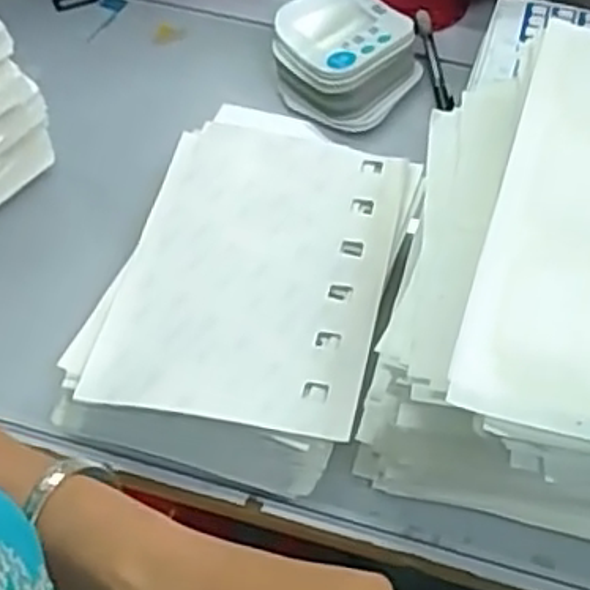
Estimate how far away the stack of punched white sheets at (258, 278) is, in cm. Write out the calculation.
Endpoints: (288, 119), (184, 464)
True size ~ 24.2 cm
Size in the image = sqrt((288 - 184)**2 + (464 - 119)**2) = 360 px
Focal length ~ 900 px
Depth = focal length * true size / size in the image = 900 * 24.2 / 360 = 60.5 cm
